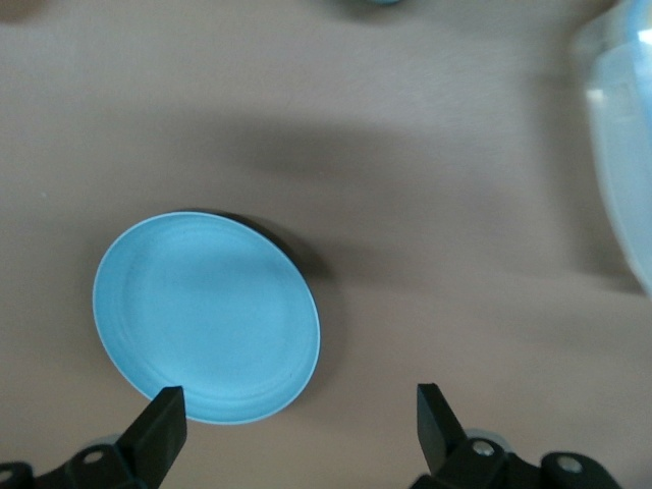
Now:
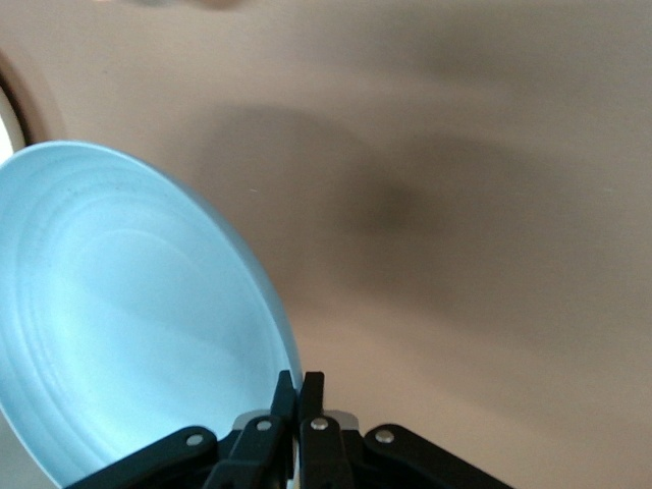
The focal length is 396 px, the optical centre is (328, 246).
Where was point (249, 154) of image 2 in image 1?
[37, 159]
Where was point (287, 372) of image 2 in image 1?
on the gripper
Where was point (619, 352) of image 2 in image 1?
[356, 300]
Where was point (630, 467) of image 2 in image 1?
[381, 399]
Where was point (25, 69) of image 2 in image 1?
out of view
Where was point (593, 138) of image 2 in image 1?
[306, 135]
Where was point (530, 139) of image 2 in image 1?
[268, 137]
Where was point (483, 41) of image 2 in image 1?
[226, 66]
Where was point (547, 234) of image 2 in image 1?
[292, 210]
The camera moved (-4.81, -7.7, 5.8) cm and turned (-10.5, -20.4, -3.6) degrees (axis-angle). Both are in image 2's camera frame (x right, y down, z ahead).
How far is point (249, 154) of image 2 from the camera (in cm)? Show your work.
In image 1: (37, 159)
Lens distortion: small
Corrected for the turn = (37, 159) rotated by (10.5, 20.4, 3.6) degrees = (213, 88)
Disparity in y = 88 - 154 = -66 px
Pixels from centre = 88 - 246 = -158 px
Depth = (focal length · move down - pixels from centre · move ahead) / disparity = (396 · (-7.7) - (-158) · 5.8) / (-66) = (-3049.2 - (-916.4)) / (-66) = -2132.8 / (-66) = 32.3 cm
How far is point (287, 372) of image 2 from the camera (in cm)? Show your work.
In image 1: it moves with the camera, so can't triangulate
Depth ≈ 15.4 cm
